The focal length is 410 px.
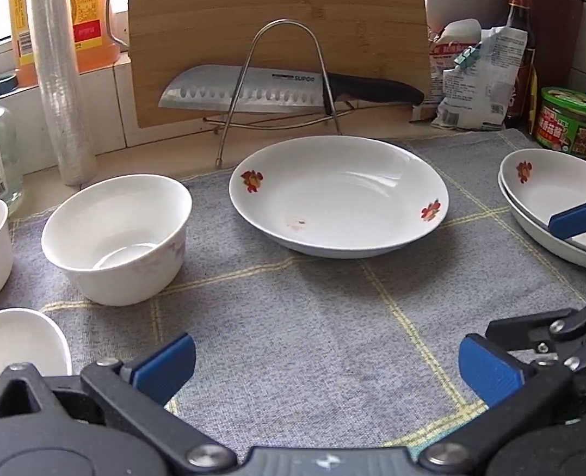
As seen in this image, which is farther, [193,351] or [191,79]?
[191,79]

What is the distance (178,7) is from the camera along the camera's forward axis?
36.2 cm

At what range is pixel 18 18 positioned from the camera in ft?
1.140

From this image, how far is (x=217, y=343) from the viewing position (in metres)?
0.248

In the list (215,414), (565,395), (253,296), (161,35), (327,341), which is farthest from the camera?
(161,35)

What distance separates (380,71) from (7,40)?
53.5cm

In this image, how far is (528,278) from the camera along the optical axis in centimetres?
28.2

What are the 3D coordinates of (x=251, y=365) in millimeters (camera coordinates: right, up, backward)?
(-26, -76, -235)

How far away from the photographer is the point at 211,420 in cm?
20.5

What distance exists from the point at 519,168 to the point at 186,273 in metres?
0.335

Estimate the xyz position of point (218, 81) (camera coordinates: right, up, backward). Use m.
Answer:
(-0.079, 0.159, -0.392)

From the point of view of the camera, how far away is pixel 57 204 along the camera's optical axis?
38.7 cm

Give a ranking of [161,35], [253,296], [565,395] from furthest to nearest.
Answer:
[161,35]
[253,296]
[565,395]

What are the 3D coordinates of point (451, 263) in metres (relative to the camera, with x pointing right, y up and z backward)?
(0.124, -0.020, -0.301)

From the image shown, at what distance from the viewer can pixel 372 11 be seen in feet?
1.396

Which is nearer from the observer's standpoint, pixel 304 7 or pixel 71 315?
pixel 71 315

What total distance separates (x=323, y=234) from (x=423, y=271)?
84mm

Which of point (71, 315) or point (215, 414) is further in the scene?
point (71, 315)

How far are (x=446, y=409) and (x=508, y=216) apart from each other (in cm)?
22.6

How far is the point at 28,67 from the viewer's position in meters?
0.386

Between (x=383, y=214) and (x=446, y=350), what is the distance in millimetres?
145

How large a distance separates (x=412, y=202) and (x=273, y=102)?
185 mm

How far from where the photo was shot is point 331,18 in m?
0.413
